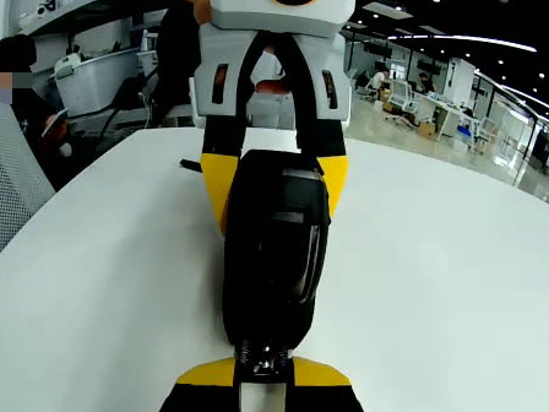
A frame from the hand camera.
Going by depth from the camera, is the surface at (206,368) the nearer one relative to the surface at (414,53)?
yes
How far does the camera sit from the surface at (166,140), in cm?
The surface at (166,140) sits 38.6 centimeters from the camera.
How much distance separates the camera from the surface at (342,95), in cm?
The distance from the camera to the surface at (342,95) comes out to 14.8 centimeters.
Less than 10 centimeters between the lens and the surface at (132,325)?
no
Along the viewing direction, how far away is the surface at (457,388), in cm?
The surface at (457,388) sits 10.1 centimeters from the camera.
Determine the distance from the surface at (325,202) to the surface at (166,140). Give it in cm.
Between the surface at (325,202) and the surface at (166,140), the distance is 35.3 centimeters.
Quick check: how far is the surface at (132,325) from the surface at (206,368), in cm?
The surface at (132,325) and the surface at (206,368) are 7.3 centimeters apart.
